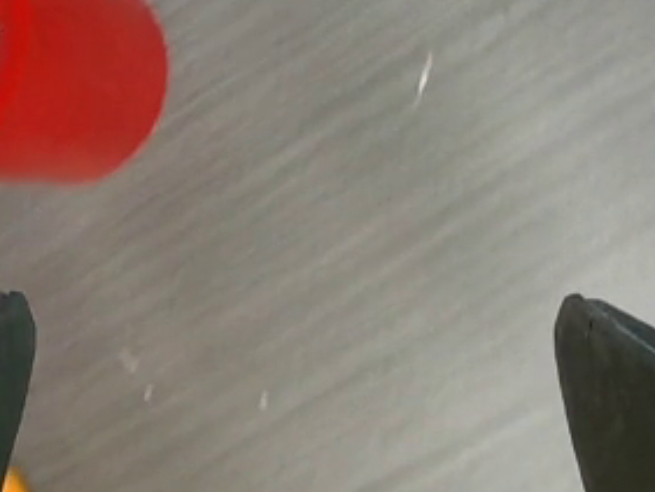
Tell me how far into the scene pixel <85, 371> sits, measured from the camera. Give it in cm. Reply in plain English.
The camera is separated from pixel <85, 371> by 43.9 centimeters.
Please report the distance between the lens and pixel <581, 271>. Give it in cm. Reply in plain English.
In this image, the depth of pixel <581, 271> is roughly 39.5 centimeters.
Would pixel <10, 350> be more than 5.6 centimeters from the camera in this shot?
yes
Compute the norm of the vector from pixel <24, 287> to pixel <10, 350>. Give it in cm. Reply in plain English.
Pixel <24, 287> and pixel <10, 350> are 32.0 centimeters apart.
